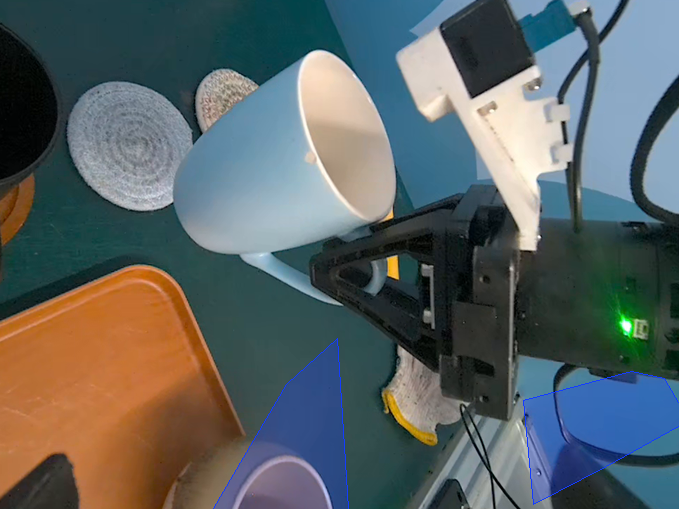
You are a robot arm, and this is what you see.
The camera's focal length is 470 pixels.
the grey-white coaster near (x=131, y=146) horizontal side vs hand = Left.
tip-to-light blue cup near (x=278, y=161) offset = Left by 1.4 cm / up by 0.4 cm / forward by 13.3 cm.
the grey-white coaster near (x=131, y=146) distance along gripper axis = 29.0 cm.
